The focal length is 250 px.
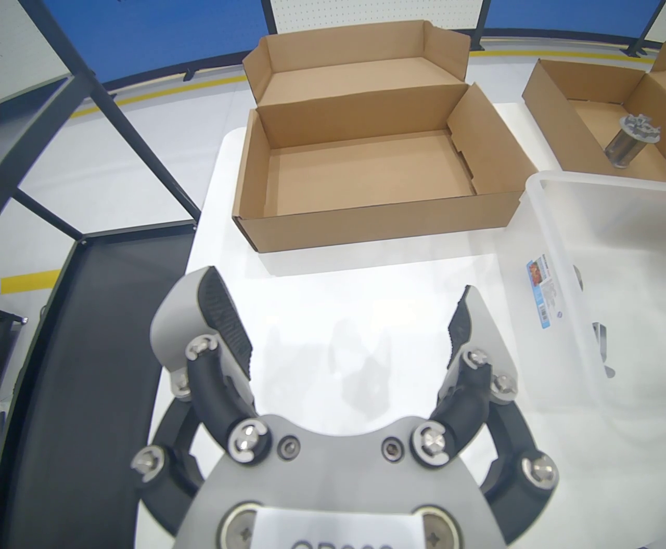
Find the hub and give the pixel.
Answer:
(630, 141)

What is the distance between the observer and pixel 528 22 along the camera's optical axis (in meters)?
1.410

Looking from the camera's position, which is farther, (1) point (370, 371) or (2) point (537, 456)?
(1) point (370, 371)

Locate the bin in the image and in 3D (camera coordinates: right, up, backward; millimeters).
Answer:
(540, 182), at (186, 83, -210)

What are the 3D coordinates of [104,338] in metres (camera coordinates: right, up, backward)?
(-0.457, -0.124, -0.478)

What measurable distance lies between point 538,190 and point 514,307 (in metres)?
0.113

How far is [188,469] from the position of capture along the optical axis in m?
0.072

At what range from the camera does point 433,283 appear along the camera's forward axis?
27.2 centimetres

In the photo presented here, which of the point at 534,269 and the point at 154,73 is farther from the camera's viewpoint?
the point at 154,73

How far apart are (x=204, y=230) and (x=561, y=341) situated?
0.389m

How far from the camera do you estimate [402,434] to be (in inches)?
2.42

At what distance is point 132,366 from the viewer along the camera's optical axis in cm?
44.6

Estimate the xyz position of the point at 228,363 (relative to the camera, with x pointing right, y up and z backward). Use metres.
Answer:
(-0.037, -0.031, -0.088)

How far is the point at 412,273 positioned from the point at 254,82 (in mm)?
351

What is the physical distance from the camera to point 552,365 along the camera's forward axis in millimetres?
188

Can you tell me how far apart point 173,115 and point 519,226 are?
5.996 ft

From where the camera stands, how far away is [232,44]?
1418mm

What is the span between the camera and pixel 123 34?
1275 mm

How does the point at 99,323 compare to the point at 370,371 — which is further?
the point at 99,323
